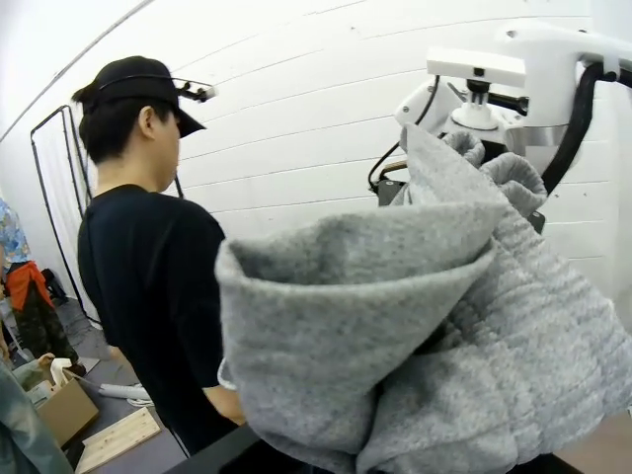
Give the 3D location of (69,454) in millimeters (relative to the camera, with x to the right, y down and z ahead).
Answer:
(-1537, 1332, 1560)

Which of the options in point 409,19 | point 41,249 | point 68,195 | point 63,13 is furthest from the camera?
point 41,249

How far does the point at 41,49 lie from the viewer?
7.613 feet

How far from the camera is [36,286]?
2456 mm

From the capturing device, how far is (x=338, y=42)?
1548 millimetres

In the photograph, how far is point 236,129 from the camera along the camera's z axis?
189.9cm

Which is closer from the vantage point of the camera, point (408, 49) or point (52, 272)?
point (408, 49)

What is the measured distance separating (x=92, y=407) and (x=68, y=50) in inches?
111.40

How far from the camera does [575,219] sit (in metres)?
1.422

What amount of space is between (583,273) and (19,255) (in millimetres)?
4048

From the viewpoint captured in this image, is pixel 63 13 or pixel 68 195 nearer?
pixel 63 13

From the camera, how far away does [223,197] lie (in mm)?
2085

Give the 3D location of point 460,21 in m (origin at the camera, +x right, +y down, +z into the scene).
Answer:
(0.661, -1.002, 1.308)

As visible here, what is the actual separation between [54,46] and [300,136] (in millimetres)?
2610

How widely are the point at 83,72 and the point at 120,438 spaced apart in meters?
2.714

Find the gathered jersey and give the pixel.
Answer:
[426, 335]

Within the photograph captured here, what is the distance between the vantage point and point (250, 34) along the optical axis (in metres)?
1.678

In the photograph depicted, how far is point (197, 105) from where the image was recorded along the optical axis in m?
1.938
